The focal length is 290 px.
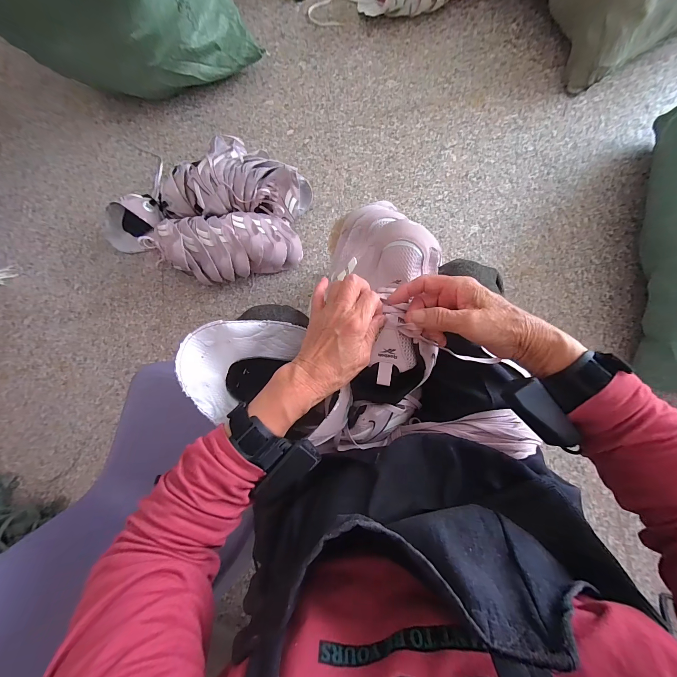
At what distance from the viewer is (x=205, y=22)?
2.834 feet

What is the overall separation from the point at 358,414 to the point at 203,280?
2.251ft

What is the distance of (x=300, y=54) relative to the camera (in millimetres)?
1003

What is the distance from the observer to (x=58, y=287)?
0.985 meters

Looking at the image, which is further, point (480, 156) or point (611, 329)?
point (480, 156)

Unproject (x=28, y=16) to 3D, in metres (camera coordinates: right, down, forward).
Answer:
(-0.792, -0.825, 0.754)

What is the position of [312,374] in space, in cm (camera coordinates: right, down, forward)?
(-2.6, 3.7, 30.5)

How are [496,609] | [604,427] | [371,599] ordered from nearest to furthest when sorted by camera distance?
[496,609] < [371,599] < [604,427]

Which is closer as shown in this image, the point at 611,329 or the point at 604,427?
the point at 604,427

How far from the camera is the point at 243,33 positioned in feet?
3.017

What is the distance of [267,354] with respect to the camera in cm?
40.3

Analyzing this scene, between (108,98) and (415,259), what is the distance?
1.344 metres

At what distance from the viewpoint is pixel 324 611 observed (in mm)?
221

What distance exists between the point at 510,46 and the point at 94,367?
65.71 inches

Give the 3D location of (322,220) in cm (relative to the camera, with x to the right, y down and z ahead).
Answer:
(-4.9, -37.2, 93.1)

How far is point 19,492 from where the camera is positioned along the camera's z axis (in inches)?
36.27

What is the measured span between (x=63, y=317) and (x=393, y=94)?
1307 mm

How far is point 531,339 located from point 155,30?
1179 mm

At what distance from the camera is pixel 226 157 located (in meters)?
0.826

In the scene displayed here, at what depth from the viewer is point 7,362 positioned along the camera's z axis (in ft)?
3.145

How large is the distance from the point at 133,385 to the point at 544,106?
1.348 meters

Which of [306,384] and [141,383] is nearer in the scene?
[306,384]

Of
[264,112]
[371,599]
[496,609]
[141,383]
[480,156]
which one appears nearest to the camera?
[496,609]
